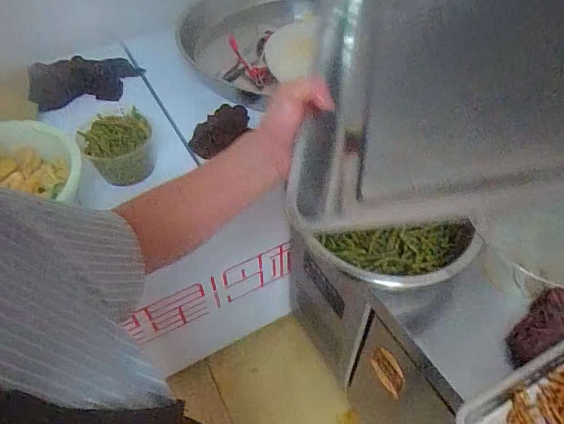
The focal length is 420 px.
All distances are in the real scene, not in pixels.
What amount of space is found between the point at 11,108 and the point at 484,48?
862mm

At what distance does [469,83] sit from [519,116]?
0.130 m

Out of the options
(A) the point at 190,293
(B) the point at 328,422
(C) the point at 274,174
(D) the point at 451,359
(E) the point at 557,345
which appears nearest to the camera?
(C) the point at 274,174

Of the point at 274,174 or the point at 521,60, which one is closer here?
the point at 274,174

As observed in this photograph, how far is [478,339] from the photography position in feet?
2.748

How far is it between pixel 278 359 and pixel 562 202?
92.8 cm

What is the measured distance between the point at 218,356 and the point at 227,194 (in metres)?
1.026

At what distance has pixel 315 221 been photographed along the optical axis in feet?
1.128

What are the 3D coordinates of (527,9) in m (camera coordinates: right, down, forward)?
(0.276, -0.226, 0.471)

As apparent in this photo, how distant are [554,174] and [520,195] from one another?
0.059m

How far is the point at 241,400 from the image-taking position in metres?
1.323

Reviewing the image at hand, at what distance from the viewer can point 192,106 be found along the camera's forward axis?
0.975 m

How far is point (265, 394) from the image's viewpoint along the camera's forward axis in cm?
131.6

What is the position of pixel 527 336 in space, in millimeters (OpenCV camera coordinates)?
(397, 202, 679)

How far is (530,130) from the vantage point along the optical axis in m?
0.643

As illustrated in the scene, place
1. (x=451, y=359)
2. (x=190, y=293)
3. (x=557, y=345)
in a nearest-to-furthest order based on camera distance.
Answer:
(x=557, y=345) → (x=451, y=359) → (x=190, y=293)

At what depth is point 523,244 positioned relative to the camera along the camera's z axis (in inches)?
29.93

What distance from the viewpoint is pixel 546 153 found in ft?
2.215

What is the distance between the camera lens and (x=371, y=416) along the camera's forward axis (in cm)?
123.4

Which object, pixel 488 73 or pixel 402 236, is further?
pixel 402 236

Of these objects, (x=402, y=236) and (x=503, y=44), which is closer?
(x=503, y=44)

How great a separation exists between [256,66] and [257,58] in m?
0.016

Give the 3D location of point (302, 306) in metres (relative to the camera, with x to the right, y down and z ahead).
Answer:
(0.066, 0.309, 1.371)
